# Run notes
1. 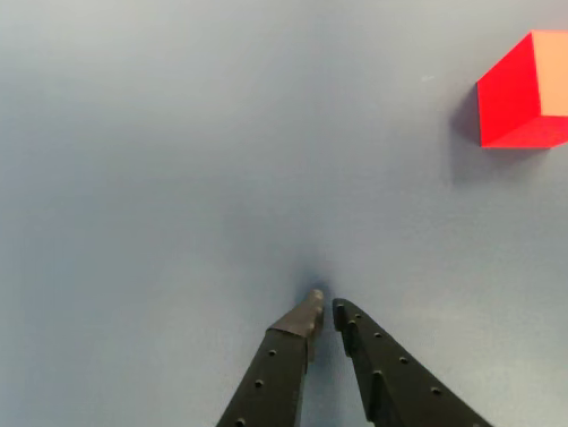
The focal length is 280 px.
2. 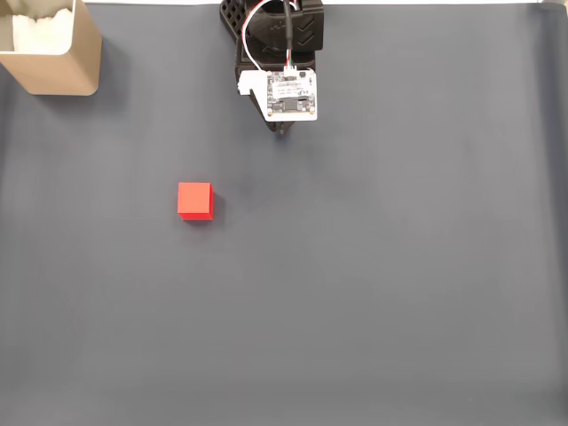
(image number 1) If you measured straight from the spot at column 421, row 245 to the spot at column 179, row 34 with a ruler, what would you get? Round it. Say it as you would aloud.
seven inches

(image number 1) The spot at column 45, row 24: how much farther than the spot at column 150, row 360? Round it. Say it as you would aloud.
one inch

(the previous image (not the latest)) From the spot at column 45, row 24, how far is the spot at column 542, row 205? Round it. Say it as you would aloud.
eleven inches

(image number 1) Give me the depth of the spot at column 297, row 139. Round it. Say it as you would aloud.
six inches

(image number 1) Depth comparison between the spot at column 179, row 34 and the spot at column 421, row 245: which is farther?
the spot at column 179, row 34

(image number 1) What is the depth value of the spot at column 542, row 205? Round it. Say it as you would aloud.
five inches

